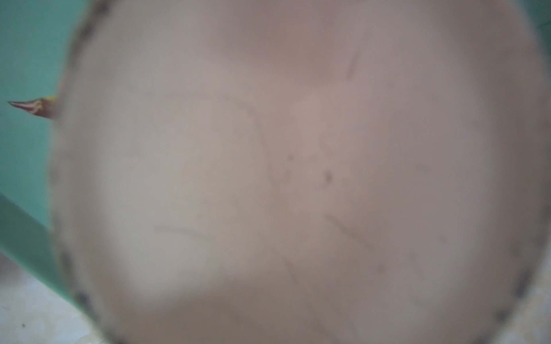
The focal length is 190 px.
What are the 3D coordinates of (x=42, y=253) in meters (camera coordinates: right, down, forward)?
(-0.145, 0.055, 0.124)

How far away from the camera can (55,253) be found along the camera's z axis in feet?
0.417

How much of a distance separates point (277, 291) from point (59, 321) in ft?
0.542

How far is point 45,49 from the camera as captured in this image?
117mm

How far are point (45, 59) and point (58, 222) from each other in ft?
0.320

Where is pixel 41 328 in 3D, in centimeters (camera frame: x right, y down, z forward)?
(-16.9, 11.6, 14.4)

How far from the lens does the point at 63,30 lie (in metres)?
0.116

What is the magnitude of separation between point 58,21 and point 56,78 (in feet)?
0.101

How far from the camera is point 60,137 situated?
125mm

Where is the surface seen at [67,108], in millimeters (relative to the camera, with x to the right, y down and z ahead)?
(-127, -32, 121)

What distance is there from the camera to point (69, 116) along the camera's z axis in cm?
12.2

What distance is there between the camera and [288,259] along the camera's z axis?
11.5cm

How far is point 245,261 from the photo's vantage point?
4.98 inches

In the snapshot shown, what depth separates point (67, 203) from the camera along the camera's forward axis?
0.421ft

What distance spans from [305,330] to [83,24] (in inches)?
7.19

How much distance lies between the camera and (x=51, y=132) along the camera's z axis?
0.124 m
